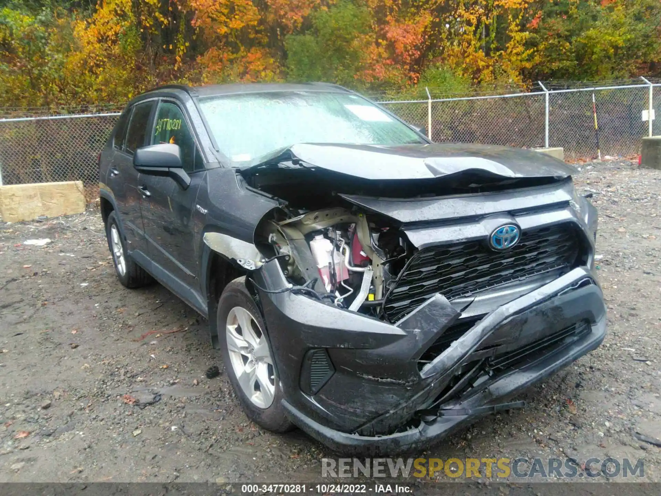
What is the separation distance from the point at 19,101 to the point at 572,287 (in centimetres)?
1149

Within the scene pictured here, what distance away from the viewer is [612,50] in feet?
52.7

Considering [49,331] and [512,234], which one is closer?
[512,234]

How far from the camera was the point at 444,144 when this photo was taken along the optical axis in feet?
11.5

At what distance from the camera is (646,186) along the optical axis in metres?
8.96

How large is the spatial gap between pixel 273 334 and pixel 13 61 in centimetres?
1132

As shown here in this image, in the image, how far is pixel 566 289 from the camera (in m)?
2.56

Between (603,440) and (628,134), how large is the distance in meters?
12.3

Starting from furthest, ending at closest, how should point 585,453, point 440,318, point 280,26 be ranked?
point 280,26, point 585,453, point 440,318

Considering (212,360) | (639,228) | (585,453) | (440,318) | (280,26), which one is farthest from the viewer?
(280,26)

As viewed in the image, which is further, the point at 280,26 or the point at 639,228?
the point at 280,26

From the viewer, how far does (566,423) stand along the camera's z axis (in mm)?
2889

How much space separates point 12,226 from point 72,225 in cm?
96

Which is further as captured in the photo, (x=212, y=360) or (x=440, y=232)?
(x=212, y=360)

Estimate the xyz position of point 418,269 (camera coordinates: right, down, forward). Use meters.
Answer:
(0.40, 0.10, 2.39)

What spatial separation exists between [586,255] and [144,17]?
44.0ft

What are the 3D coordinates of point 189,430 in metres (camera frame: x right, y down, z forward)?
(-0.80, 1.04, 3.02)

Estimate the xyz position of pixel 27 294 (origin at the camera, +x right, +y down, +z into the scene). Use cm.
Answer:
(-310, 47, 543)

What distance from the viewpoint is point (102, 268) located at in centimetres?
630

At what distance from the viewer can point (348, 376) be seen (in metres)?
2.29

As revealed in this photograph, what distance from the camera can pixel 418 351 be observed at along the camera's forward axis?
7.08 feet

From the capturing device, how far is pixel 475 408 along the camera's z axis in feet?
7.77

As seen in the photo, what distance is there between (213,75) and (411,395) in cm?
1224
